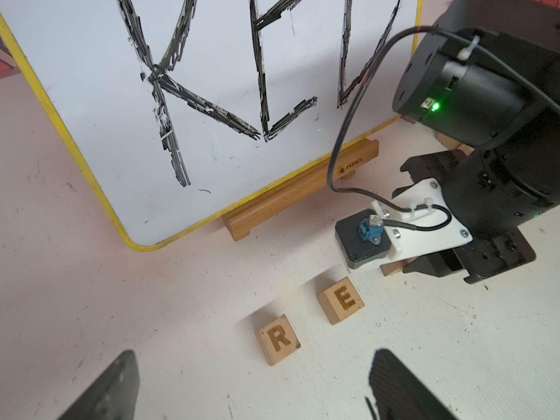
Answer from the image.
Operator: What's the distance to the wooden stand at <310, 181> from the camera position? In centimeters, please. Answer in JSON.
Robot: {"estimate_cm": 34.2}
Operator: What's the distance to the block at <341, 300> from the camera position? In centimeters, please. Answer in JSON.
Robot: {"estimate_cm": 31.1}
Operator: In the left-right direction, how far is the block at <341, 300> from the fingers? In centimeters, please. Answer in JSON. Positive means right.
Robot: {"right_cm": 8.6}
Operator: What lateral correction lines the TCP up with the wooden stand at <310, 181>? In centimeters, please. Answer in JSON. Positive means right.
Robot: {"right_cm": 6.1}
